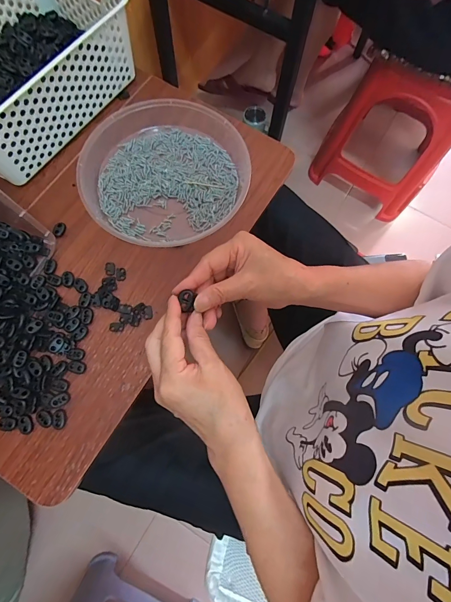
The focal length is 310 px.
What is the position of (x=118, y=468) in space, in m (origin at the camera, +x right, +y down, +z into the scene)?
(-0.147, 0.230, 0.429)

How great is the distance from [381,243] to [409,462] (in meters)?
1.01

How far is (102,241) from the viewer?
0.44 metres

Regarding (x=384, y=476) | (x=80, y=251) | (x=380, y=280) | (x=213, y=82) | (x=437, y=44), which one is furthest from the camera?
(x=213, y=82)

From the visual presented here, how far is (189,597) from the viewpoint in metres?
0.78

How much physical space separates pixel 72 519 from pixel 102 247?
0.73 m

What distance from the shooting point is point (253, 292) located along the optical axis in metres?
0.30

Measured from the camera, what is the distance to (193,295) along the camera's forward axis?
0.975 ft

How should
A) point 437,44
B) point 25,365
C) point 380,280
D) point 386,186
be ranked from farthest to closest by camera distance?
point 386,186, point 437,44, point 25,365, point 380,280

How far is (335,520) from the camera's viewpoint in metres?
0.23

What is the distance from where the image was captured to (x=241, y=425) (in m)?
0.27

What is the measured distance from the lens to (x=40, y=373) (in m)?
0.38

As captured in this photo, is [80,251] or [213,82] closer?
[80,251]

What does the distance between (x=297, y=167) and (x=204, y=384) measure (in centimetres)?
118.6

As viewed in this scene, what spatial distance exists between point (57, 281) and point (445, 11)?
80.8 cm

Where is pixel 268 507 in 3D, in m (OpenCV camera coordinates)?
(0.036, 0.174, 0.264)

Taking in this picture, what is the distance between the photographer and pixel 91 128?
487 mm

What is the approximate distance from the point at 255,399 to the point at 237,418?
0.938 ft

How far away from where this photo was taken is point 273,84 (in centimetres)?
104.4

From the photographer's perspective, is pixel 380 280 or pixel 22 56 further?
pixel 22 56

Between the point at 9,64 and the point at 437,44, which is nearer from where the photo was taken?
the point at 9,64

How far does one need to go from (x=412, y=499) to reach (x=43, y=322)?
0.41m

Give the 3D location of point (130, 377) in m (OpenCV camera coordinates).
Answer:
(-0.120, 0.097, 0.397)
